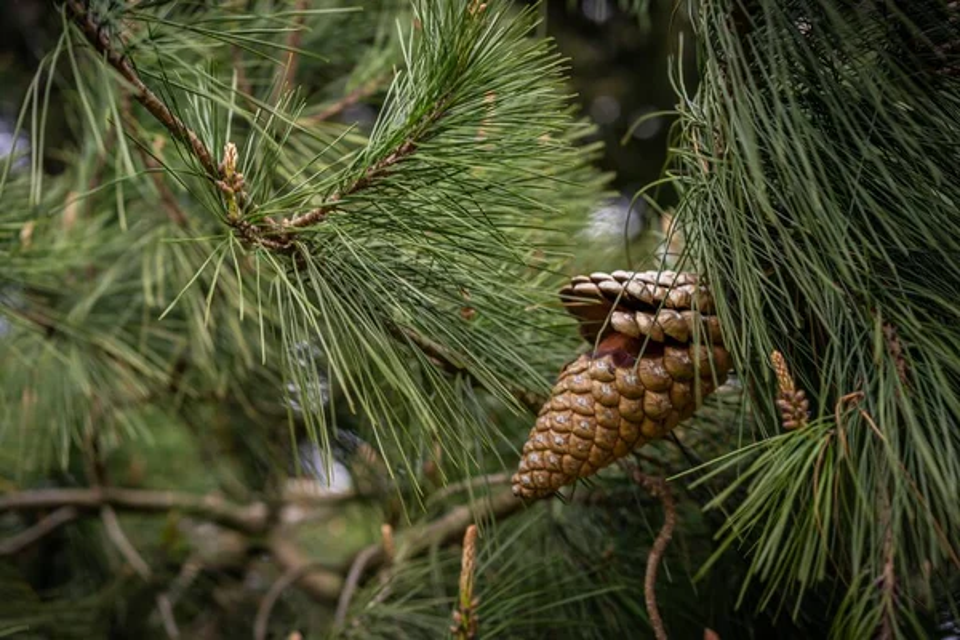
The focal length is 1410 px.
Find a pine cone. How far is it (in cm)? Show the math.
Position in the image: (624, 375)
Opposite edges: (530, 496), (696, 280)
Span in pixels = sqrt((696 - 530)^2 + (496 - 280)^2) = 272 px
Real span ≈ 13.0 cm
Distance from the camera = focal length * real span / span in pixels = 1410 * 13.0 / 272 = 67.4 cm
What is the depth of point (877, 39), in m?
0.642
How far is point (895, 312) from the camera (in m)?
0.624
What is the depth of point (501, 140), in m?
0.701
